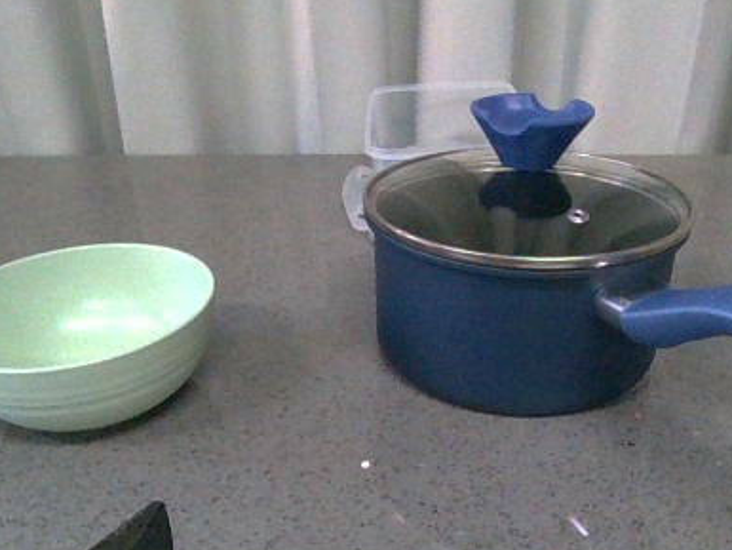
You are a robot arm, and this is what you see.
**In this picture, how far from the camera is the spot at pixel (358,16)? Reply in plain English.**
Close to 74.9 centimetres.

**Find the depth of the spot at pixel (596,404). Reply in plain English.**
It's 38.0 centimetres away.

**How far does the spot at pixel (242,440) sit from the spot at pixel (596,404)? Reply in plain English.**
It comes to 18.0 centimetres.

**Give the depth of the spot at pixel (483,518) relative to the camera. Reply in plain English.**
It's 31.2 centimetres away.

